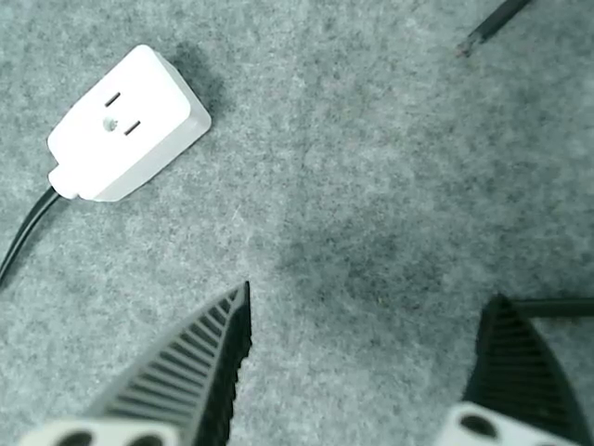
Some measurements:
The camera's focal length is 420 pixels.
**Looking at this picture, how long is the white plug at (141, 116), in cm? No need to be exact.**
~5 centimeters

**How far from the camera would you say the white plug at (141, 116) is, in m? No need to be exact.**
~0.11 meters

